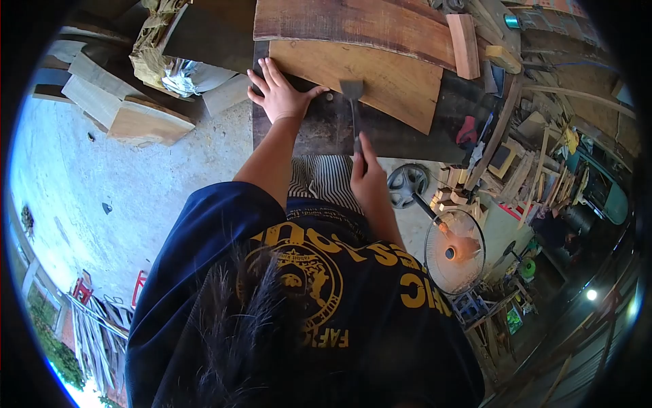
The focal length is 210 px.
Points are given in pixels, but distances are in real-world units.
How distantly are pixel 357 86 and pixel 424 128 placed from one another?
217 millimetres

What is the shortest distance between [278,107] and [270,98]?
2.7 cm

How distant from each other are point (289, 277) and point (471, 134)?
0.631 metres

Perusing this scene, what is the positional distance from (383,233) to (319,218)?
11.5cm

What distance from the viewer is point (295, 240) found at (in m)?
0.180

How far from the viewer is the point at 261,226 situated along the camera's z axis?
7.45 inches

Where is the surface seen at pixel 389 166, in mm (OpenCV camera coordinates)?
(436, -272, 1433)

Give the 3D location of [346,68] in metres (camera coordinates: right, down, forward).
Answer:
(0.039, -0.291, 0.376)

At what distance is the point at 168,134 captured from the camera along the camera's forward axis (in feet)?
2.898

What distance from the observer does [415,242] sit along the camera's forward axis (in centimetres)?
202.0

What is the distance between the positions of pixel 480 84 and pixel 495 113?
13.1 cm

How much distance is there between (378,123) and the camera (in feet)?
1.562

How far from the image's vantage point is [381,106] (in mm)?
434

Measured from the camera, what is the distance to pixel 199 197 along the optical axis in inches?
8.72

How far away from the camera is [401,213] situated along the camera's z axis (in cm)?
174.7

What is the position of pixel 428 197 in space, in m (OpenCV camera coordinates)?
(0.887, -0.065, 1.692)

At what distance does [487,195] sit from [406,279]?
2.435 m

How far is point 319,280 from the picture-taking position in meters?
0.154
